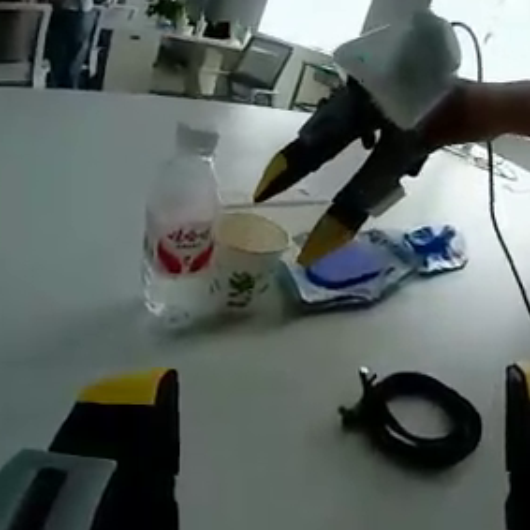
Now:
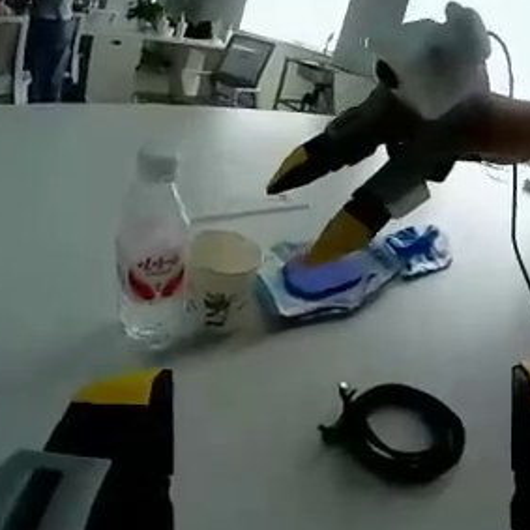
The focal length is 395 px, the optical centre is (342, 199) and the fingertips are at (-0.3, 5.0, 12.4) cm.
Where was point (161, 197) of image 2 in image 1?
[198, 171]
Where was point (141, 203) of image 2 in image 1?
[175, 176]
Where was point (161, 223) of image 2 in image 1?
[195, 198]
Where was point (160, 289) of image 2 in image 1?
[188, 263]
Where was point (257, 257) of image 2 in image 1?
[284, 241]
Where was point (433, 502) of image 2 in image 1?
[452, 489]
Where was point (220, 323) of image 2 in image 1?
[242, 303]
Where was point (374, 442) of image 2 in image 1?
[394, 427]
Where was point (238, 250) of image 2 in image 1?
[265, 232]
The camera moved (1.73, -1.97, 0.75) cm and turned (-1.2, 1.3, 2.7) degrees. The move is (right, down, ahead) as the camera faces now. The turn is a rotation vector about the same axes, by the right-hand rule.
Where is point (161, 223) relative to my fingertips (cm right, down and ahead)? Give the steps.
Match in image 1: (195, 198)
Lens distortion: too large to triangulate
Estimated depth: about 25.5 cm
Right of the camera: about -12.6 cm
Down from the camera: about 1.7 cm
From the fingertips = (right, down, depth) - fingertips = (-12.6, 1.7, 25.5) - (-0.3, 5.0, 12.4) = (-12.3, -3.3, 13.1) cm
Between the fingers? no
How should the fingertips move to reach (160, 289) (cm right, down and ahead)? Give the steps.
Match in image 1: (188, 263)
Lens distortion: too large to triangulate
Estimated depth: about 26.9 cm
Right of the camera: about -13.7 cm
Down from the camera: about 6.8 cm
From the fingertips = (right, down, depth) - fingertips = (-13.7, 6.8, 26.9) - (-0.3, 5.0, 12.4) = (-13.4, 1.8, 14.5) cm
Between the fingers? no
